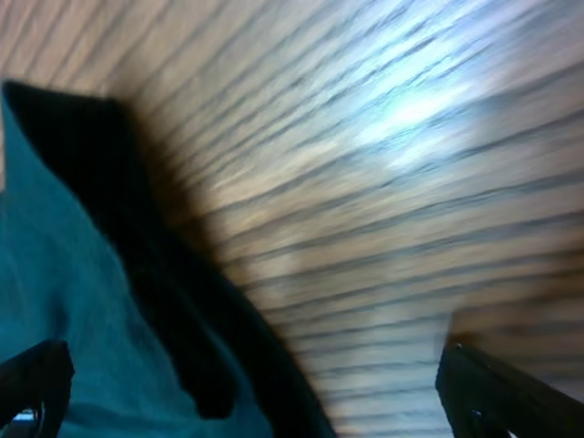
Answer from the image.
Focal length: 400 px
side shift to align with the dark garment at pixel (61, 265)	6.2 cm to the left
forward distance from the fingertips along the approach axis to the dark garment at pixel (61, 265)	3.6 cm
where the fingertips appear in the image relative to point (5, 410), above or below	above
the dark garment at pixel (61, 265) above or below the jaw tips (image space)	above
